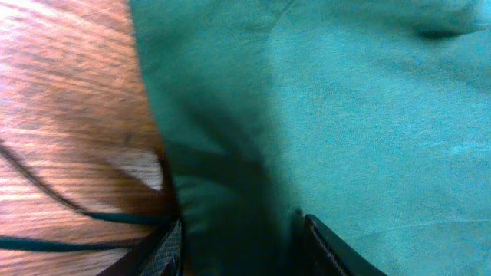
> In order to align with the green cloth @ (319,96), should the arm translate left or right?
From what I can see, right.
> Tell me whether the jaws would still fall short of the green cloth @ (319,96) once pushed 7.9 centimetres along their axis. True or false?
false
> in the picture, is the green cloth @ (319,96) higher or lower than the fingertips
The green cloth @ (319,96) is higher in the picture.
